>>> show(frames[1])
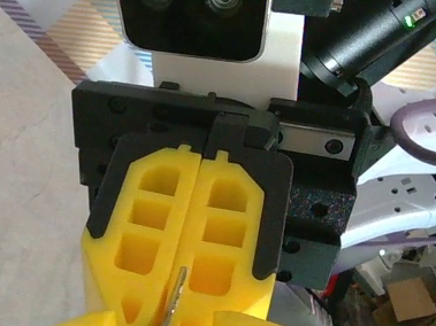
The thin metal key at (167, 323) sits 10.3 centimeters from the camera.
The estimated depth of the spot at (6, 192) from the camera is 44.0 centimeters.
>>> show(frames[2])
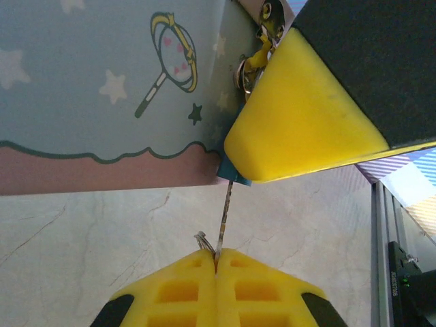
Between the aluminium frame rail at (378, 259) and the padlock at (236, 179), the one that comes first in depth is the padlock.
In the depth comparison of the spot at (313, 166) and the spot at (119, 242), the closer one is the spot at (313, 166).
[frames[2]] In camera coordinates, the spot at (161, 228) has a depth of 18.8 centimeters.
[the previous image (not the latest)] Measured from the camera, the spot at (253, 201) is 12.5 centimeters away.
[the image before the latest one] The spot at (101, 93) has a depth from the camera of 14.8 centimeters.
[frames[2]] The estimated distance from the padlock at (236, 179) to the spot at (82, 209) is 11.8 centimeters.
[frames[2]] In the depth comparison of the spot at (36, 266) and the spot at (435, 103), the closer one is the spot at (435, 103).
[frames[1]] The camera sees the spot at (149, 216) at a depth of 12.3 centimeters.
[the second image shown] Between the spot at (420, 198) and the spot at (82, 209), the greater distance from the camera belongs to the spot at (420, 198).
